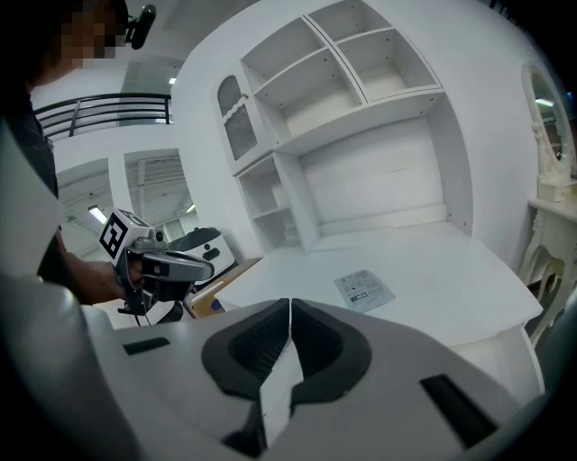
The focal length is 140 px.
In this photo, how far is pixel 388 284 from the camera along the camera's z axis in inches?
11.75

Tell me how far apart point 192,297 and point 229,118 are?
108.8cm

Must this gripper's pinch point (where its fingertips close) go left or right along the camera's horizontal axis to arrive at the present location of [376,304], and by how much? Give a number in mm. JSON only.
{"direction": "right", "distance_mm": 205}

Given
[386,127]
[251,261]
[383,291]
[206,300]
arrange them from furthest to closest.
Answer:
[251,261], [206,300], [386,127], [383,291]

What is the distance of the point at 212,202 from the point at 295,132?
45.31 inches

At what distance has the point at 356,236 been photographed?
2.112ft

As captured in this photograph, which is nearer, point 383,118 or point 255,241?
point 383,118

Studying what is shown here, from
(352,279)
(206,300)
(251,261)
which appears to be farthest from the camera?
(251,261)

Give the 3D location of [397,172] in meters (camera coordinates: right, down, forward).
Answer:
(0.507, -0.282, 0.515)

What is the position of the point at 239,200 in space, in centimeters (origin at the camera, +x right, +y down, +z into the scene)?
(-44.0, -27.6, 112.9)

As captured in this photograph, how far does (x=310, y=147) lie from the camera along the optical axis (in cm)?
62.6

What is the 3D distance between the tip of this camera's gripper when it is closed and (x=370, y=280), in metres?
0.339

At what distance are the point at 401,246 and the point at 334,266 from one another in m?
0.273

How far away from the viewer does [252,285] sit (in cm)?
52.8

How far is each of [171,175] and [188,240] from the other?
2474 millimetres

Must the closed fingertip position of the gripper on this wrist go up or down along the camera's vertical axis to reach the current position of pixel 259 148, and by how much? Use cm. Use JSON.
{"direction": "up", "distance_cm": 43.3}

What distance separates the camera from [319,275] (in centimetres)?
45.4

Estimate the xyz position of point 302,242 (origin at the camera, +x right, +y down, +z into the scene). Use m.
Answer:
(0.060, 0.051, 0.641)

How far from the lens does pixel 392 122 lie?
435 mm

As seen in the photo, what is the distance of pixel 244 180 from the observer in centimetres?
72.9

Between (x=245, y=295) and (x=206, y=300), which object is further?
(x=206, y=300)

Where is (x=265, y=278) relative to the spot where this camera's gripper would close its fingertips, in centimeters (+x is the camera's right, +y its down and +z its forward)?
(-9.6, 14.5, 44.6)

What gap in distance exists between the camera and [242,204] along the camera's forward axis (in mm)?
1133

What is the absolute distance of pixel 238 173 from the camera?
26.64 inches

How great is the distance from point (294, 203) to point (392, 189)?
488mm

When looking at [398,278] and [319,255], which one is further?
[319,255]

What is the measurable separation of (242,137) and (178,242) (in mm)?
930
